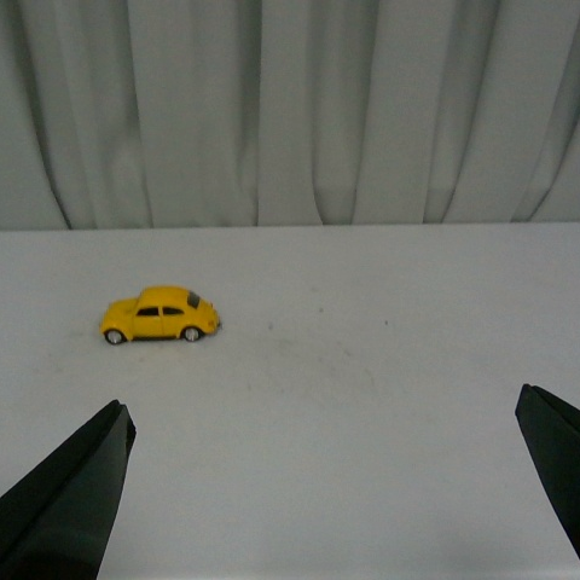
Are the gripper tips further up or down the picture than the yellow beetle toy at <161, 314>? In the picture, the gripper tips appear further down.
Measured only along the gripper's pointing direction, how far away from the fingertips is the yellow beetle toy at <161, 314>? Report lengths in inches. Roughly 12.6 in ahead of the tips.
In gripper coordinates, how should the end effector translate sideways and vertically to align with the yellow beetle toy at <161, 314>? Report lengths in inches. Go 4.3 in left and 7.1 in down.
